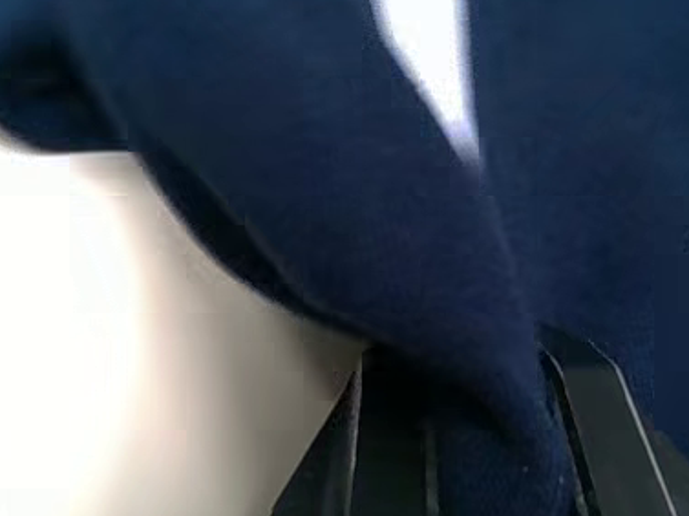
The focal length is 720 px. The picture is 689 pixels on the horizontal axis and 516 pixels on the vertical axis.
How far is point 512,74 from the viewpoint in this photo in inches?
4.37

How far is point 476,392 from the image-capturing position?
0.217ft

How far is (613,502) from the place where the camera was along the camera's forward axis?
0.191ft

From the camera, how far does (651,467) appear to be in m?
0.06

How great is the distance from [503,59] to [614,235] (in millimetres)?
34

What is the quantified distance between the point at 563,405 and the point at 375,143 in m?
0.04

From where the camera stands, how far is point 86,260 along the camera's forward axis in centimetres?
12.3

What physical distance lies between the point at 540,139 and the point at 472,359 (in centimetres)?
4.9

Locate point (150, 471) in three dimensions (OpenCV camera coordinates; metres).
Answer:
(-0.029, 0.032, 0.109)

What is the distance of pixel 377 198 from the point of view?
75 millimetres

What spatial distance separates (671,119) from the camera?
108 millimetres

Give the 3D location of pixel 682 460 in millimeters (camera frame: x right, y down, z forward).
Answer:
(31, 18, 62)

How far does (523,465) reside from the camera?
0.06 m

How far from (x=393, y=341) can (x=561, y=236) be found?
3.9 cm

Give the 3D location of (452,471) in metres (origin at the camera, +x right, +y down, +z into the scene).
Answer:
(0.010, 0.020, 0.065)

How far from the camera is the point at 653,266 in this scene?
0.10m
